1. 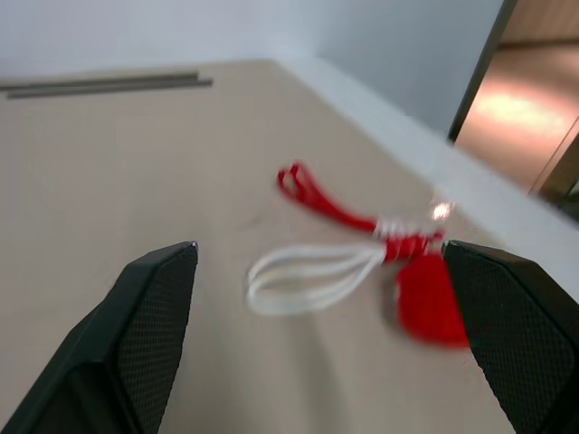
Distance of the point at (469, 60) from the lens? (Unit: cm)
approximately 82.2 cm
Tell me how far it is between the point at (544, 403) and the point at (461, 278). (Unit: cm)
approximately 3.4 cm
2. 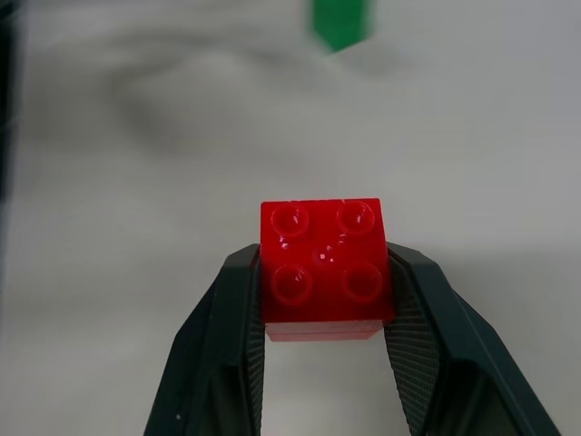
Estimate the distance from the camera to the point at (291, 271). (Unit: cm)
approximately 8.1 cm
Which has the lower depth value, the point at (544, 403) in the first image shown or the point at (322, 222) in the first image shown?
the point at (544, 403) in the first image shown
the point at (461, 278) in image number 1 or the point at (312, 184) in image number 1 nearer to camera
the point at (461, 278) in image number 1
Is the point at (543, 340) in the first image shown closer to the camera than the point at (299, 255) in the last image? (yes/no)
yes
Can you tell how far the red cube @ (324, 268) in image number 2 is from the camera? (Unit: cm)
approximately 8.2 cm
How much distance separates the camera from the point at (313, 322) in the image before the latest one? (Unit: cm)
approximately 20.4 cm
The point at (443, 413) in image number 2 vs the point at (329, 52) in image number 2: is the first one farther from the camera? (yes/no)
no
